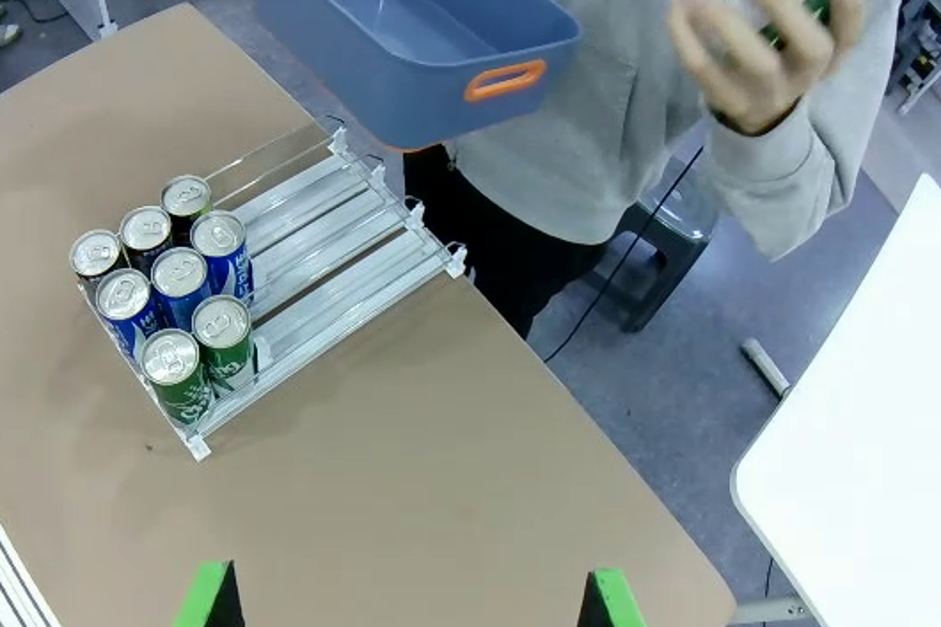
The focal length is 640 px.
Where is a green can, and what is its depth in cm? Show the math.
Pixel: (224, 333)
Edges: (203, 350), (250, 334)
Apparent size = √((250 − 203)² + (350 − 334)²) = 50 px
Physical size ≈ 4.4 cm
Distance = focal length × physical size ÷ apparent size = 640 × 4.4 ÷ 50 = 56.3 cm
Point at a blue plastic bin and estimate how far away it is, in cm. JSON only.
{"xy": [425, 32], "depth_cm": 55.2}
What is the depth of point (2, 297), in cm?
65.8
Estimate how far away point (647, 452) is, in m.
1.713
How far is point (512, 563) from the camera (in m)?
0.646
